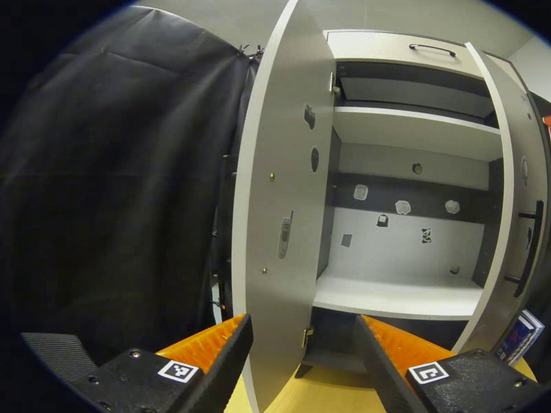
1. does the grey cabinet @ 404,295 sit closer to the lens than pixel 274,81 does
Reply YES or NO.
NO
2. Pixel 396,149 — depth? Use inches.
Close to 22.4 inches.
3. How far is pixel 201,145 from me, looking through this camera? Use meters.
The depth is 0.677 meters.
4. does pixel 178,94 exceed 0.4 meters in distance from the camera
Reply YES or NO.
YES
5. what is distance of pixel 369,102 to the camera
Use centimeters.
Close to 60.4 centimeters.
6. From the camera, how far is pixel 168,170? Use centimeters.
57.2 centimeters from the camera.
